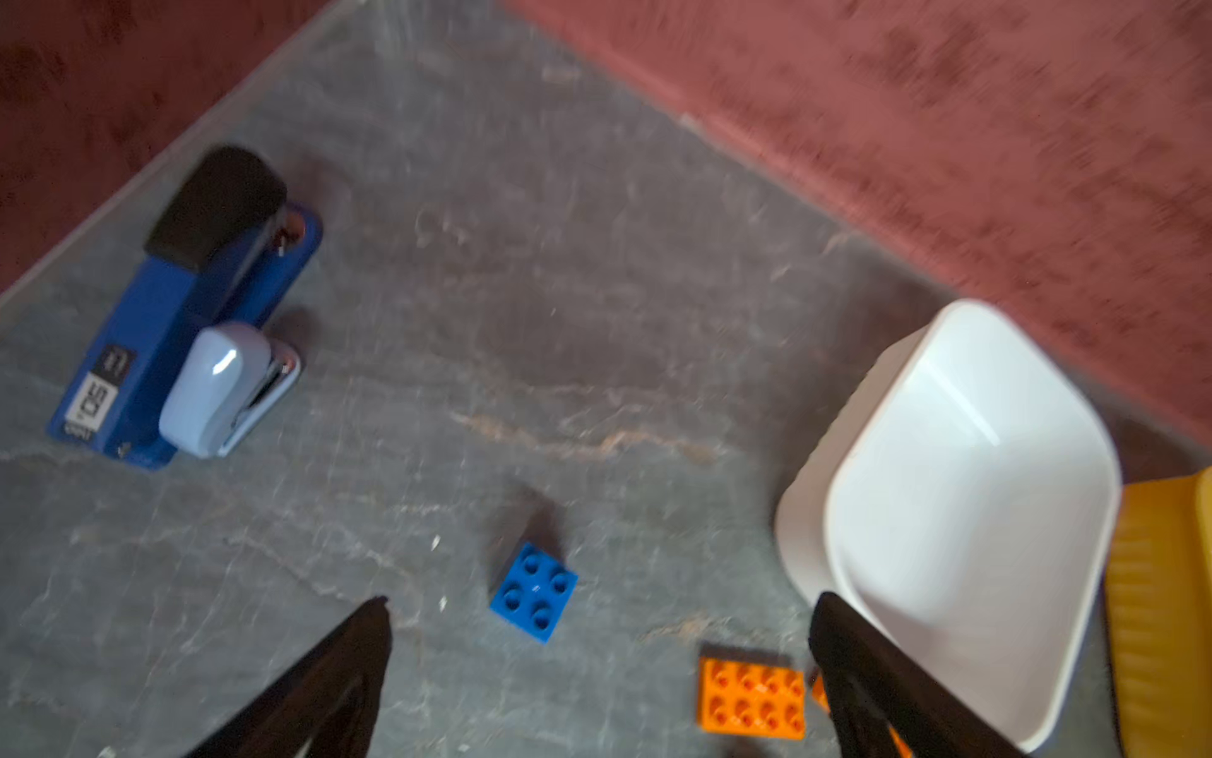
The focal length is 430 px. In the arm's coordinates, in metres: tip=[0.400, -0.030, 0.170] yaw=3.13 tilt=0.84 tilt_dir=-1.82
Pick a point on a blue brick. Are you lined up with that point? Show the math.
Blue brick: at (536, 588)
Going straight down, the gripper lands at: (532, 580)
Offset right in the picture: about 0.002 m
Offset up in the picture: about -0.003 m
Picture right, in the arm's axes = (cos(yaw), sin(yaw)) = (cos(3.13), sin(3.13)) = (-1.000, 0.012)
Picture up, in the arm's axes = (-sin(yaw), cos(yaw)) = (-0.012, -1.000)
Move = offset right * picture right + offset up * picture up = 0.002 * (-1.000, 0.012) + (-0.003) * (-0.012, -1.000) = (-0.002, 0.003) m
Goal = tip + move = (0.400, -0.030) + (-0.002, 0.003) = (0.398, -0.027) m
Length of the move = sqrt((-0.002)^2 + 0.003^2) = 0.004 m
Lined up (within 0.02 m)? 0.004 < 0.02, so yes
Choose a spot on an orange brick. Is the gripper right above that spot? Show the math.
Orange brick: at (751, 698)
Going straight down, the gripper lands at: (532, 580)
Offset right in the picture: about 0.131 m
Offset up in the picture: about -0.063 m
Picture right, in the arm's axes = (cos(yaw), sin(yaw)) = (cos(3.13), sin(3.13)) = (-1.000, 0.012)
Picture up, in the arm's axes = (-sin(yaw), cos(yaw)) = (-0.012, -1.000)
Move = offset right * picture right + offset up * picture up = 0.131 * (-1.000, 0.012) + (-0.063) * (-0.012, -1.000) = (-0.130, 0.065) m
Goal = tip + move = (0.400, -0.030) + (-0.130, 0.065) = (0.270, 0.035) m
Length of the move = sqrt((-0.130)^2 + 0.065^2) = 0.145 m
Lined up (within 0.02 m)? 0.145 >= 0.02, so no
